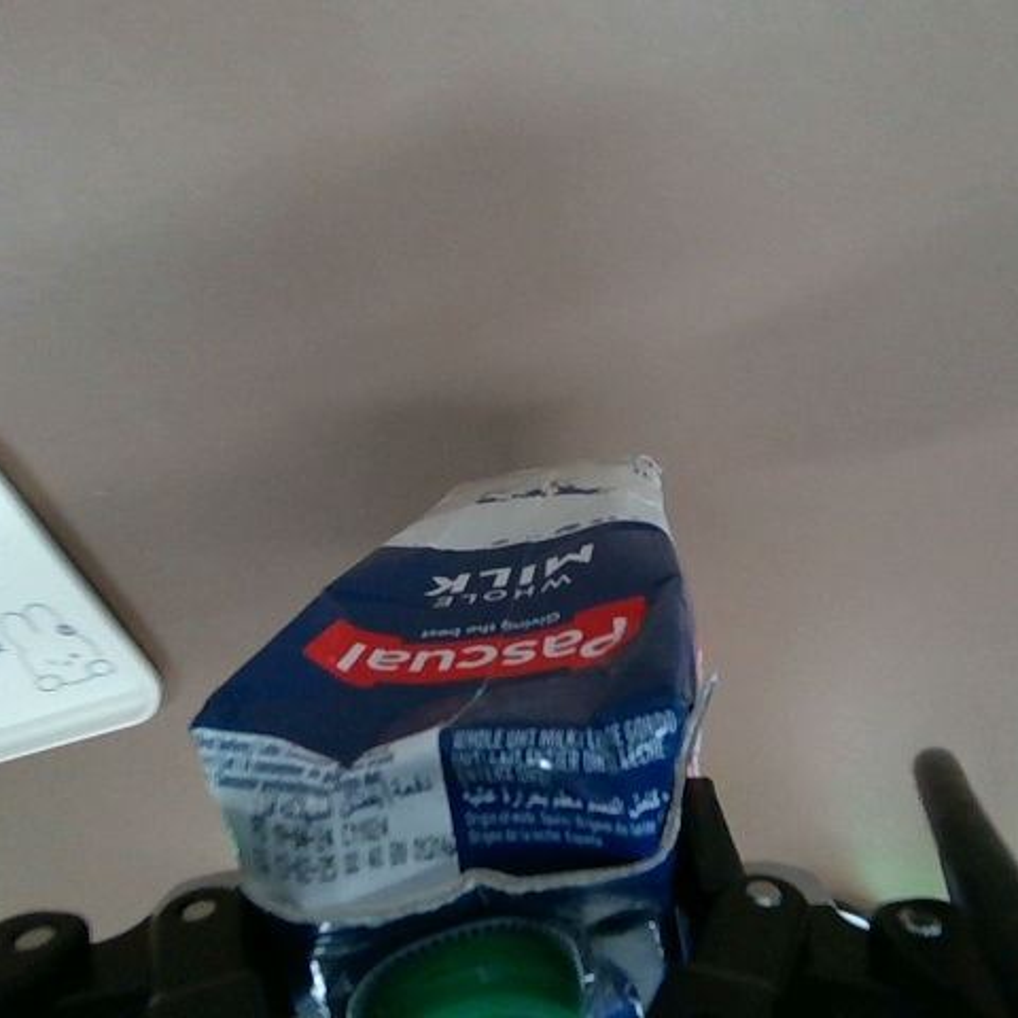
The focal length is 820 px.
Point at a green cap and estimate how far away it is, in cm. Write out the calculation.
Pixel: (497, 966)
Edges: (376, 968), (580, 968)
Size in pixels = 580 − 376 = 204 px
True size ≈ 2.6 cm
Distance = focal length × true size / size in pixels = 820 × 2.6 / 204 = 10.5 cm
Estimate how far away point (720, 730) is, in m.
0.531
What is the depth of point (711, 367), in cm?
40.8
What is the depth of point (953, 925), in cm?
10.3
